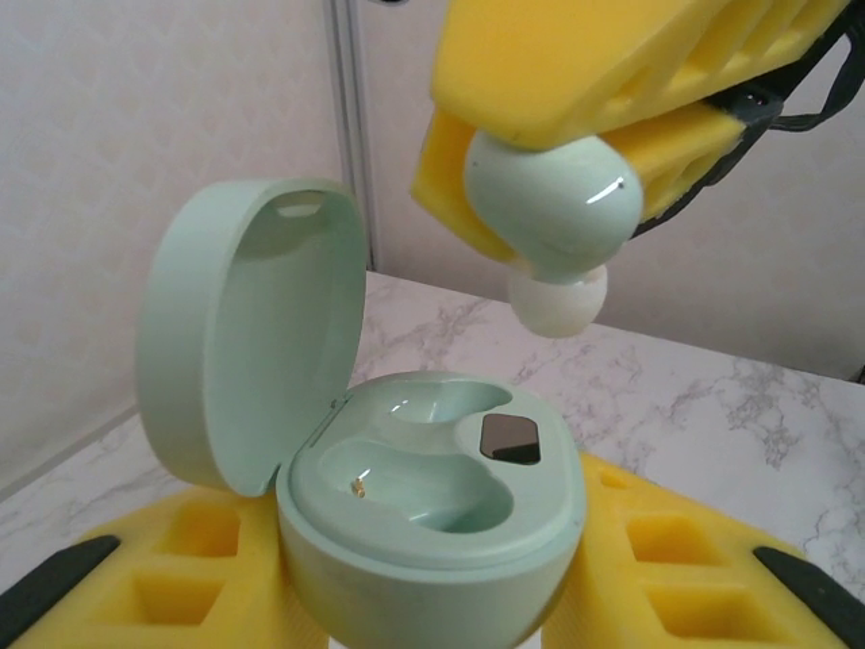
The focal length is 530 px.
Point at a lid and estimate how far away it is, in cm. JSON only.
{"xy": [250, 323], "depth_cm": 7.5}
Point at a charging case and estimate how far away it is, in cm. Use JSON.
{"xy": [430, 492], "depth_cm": 6.8}
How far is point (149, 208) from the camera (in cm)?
56.7
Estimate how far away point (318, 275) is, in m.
0.09
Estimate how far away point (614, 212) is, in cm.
5.6
